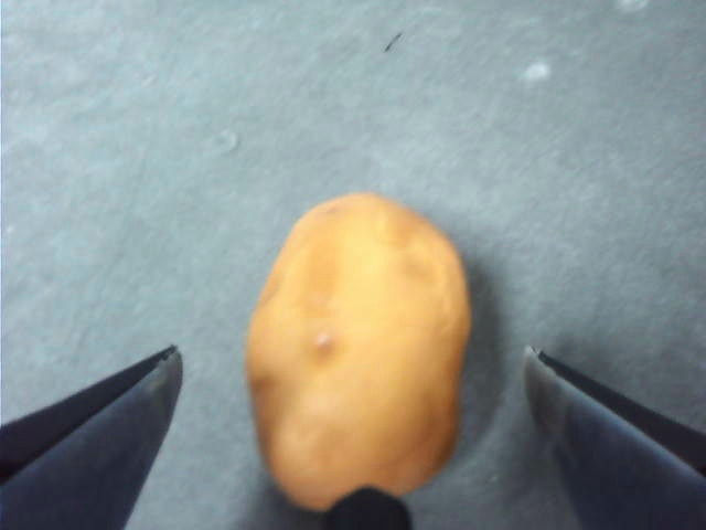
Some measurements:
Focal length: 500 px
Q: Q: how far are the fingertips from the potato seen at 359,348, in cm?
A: approx 1.3 centimetres
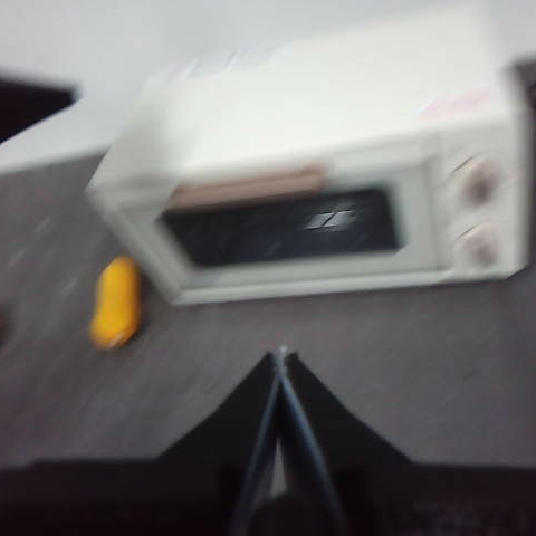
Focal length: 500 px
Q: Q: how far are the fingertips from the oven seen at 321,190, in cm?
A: approx 27.3 centimetres
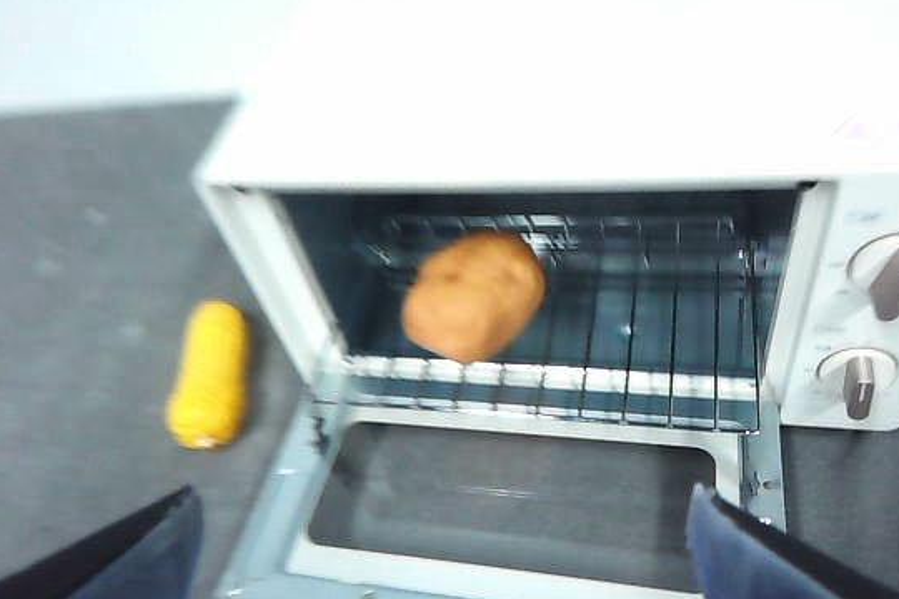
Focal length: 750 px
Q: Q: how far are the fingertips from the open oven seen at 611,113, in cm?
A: approx 26.7 centimetres
